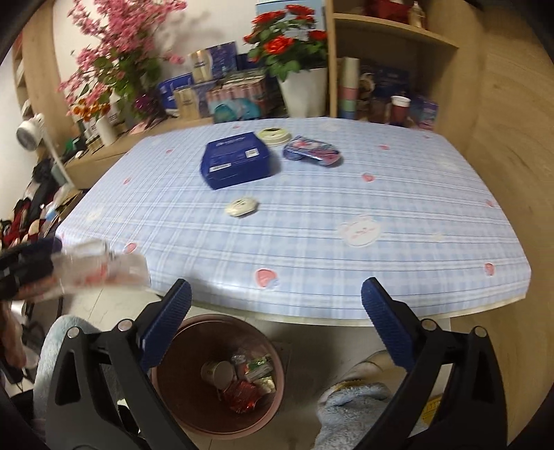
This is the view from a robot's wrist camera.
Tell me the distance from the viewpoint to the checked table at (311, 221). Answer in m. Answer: about 0.321 m
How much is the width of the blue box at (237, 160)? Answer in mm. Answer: about 145 mm
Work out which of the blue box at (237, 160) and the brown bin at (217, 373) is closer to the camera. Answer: the blue box
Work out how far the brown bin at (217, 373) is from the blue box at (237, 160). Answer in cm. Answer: about 53.7 cm
